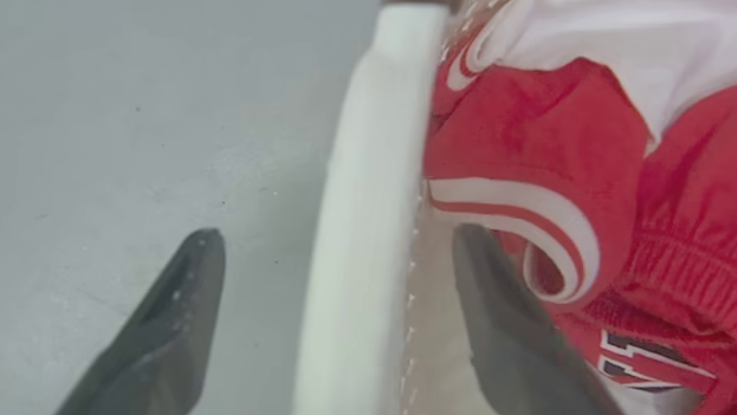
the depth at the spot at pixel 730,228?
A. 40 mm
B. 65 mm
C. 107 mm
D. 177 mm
D
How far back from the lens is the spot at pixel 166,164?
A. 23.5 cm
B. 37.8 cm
A
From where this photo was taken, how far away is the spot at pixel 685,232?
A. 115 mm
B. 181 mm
B
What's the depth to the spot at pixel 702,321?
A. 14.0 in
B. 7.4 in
B
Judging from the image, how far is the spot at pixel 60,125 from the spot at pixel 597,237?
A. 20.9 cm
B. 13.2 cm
A
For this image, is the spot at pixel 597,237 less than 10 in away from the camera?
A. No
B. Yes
B
